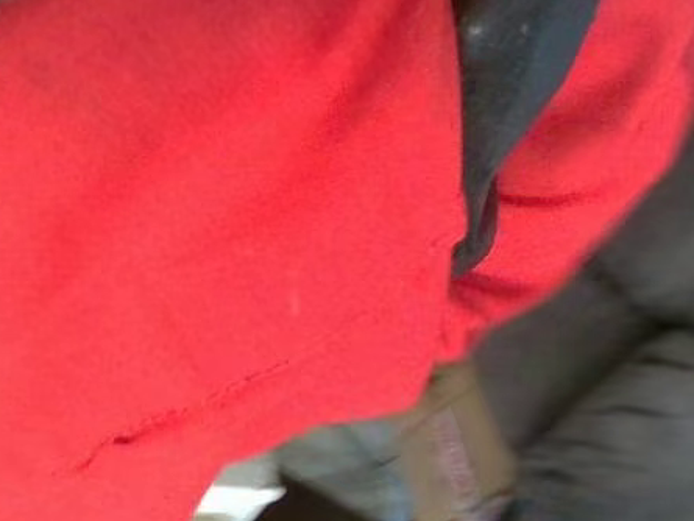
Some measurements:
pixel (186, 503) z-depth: 9.3 cm
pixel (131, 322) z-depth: 6.4 cm
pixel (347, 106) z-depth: 5.8 cm
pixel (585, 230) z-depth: 10.2 cm
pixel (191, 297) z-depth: 6.4 cm
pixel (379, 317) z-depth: 7.8 cm
